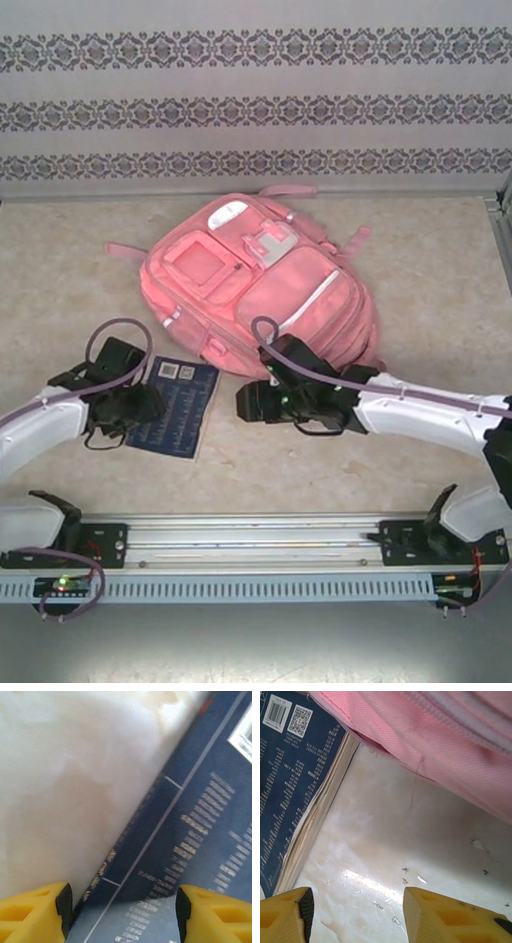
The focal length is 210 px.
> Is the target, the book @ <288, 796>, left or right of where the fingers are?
left
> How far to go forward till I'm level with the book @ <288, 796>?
123 millimetres
